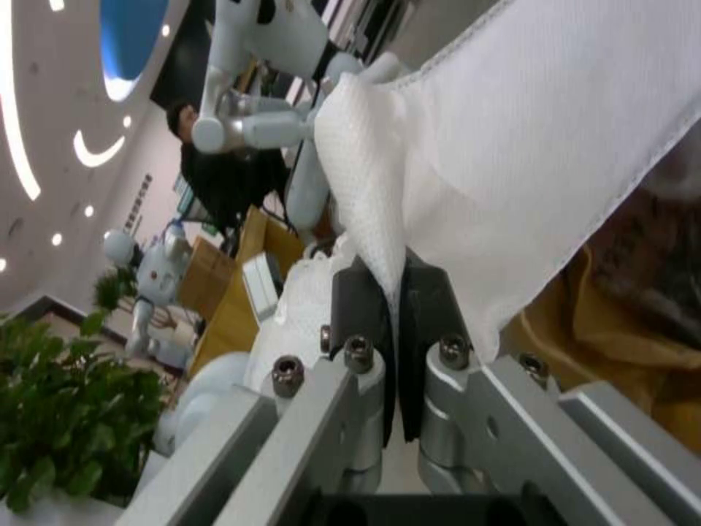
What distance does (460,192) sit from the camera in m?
0.139

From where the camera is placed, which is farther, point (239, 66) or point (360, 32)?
point (360, 32)

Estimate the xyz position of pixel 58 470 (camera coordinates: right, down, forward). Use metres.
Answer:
(-1.886, 1.020, 2.296)

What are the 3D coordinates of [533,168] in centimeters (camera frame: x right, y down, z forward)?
(7.4, -2.8, 14.3)

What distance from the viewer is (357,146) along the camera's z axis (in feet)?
0.372

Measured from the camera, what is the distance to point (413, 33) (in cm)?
223.8

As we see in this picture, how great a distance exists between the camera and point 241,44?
43.88 inches

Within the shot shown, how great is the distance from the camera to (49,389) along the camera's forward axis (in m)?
2.527

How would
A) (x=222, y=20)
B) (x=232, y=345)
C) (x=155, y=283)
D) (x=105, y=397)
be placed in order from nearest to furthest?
1. (x=222, y=20)
2. (x=232, y=345)
3. (x=155, y=283)
4. (x=105, y=397)

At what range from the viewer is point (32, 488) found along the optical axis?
2078mm

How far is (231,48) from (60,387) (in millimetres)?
2600

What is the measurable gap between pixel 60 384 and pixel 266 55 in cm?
261.9

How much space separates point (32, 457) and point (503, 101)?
3094mm

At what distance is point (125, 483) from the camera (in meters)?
2.520

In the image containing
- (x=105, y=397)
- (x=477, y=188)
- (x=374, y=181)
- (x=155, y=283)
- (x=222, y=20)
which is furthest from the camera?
(x=105, y=397)

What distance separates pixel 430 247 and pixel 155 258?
89.31 inches

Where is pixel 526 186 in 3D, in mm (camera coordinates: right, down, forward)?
(71, -23, 143)

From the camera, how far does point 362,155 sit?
0.113m

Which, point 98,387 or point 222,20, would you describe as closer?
point 222,20

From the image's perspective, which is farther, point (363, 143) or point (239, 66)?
point (239, 66)

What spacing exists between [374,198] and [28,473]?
296.2 cm

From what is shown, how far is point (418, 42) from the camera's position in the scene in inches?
82.02

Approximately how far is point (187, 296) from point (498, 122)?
1344mm
